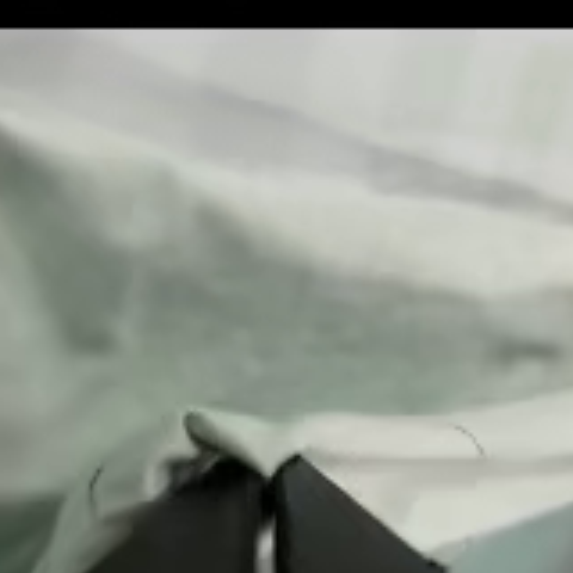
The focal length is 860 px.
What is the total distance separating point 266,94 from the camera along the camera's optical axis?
9.59 inches

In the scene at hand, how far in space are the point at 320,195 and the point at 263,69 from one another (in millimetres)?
48

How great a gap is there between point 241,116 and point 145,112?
31 mm

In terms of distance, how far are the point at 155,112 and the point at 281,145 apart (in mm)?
45

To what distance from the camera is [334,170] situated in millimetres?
273

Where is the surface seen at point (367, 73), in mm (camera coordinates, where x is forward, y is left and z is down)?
(267, -25, -65)

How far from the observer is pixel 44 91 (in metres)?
0.200

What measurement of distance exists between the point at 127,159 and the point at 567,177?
221mm

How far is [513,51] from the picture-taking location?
0.314 metres

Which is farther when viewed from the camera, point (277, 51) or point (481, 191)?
point (481, 191)

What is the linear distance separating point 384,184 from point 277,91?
0.062m

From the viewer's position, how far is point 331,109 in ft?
0.861

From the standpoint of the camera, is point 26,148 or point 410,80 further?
point 410,80

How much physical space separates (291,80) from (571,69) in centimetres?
14.8

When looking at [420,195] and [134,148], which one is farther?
[420,195]

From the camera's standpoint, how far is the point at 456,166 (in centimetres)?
31.5

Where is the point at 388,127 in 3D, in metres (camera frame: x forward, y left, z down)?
(0.283, -0.033, -0.051)

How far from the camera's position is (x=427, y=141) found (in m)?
0.299

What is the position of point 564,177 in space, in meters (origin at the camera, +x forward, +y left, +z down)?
(0.369, -0.117, -0.046)

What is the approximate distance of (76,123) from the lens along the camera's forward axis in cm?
20.7

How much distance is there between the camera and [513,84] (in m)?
0.321
